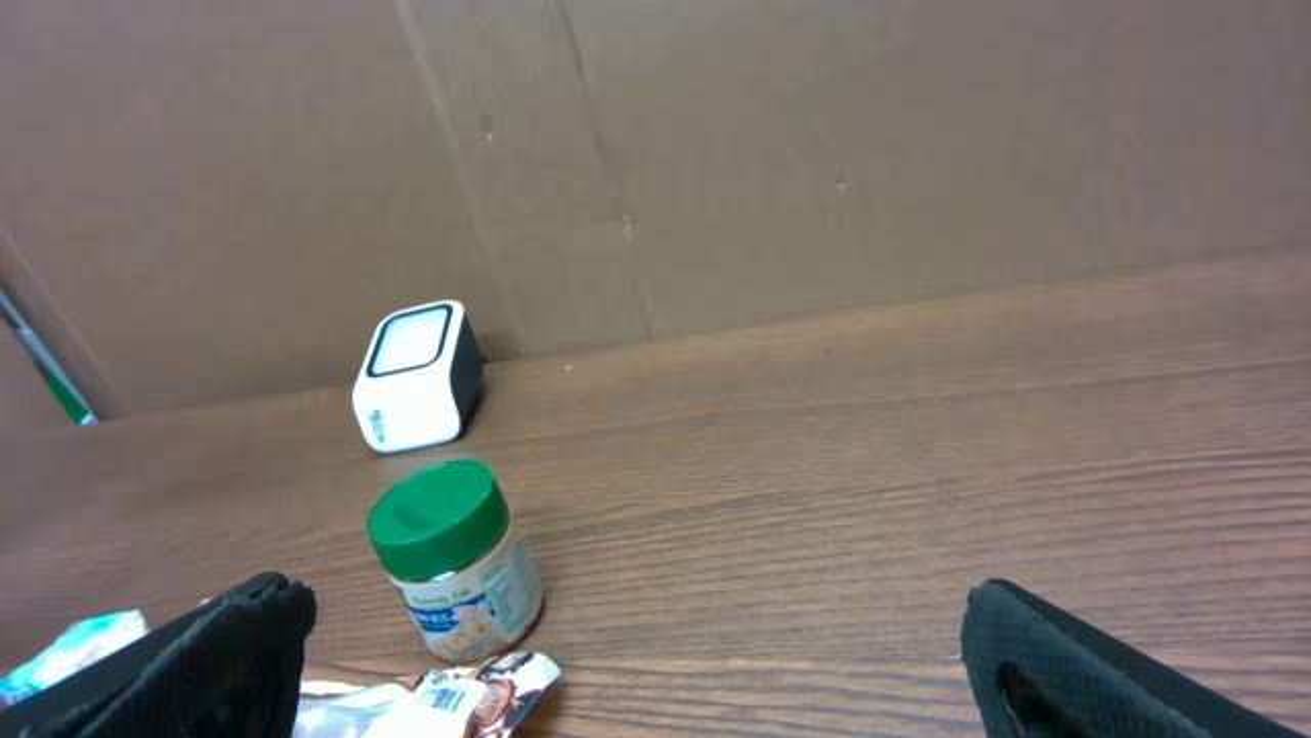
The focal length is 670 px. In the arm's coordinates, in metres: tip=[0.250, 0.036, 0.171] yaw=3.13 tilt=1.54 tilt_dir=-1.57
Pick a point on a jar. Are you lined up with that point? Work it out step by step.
Jar: pixel (453, 554)
Where the gripper would land if lowered vertically: below the image
Error right in the image ~ -0.125 m
Error up in the image ~ 0.167 m
Image right, in the arm's axes = (cos(yaw), sin(yaw)) = (cos(3.13), sin(3.13)) = (-1.000, 0.012)
Image up, in the arm's axes = (-sin(yaw), cos(yaw)) = (-0.012, -1.000)
Move = error right * image right + error up * image up = -0.125 * (-1.000, 0.012) + 0.167 * (-0.012, -1.000) = (0.123, -0.169) m
New position = tip + move = (0.250, 0.036) + (0.123, -0.169) = (0.373, -0.133) m
Distance to move = sqrt(0.123**2 + (-0.169)**2) = 0.209 m
Lined up (within 0.02 m)? 0.209 >= 0.02, so no
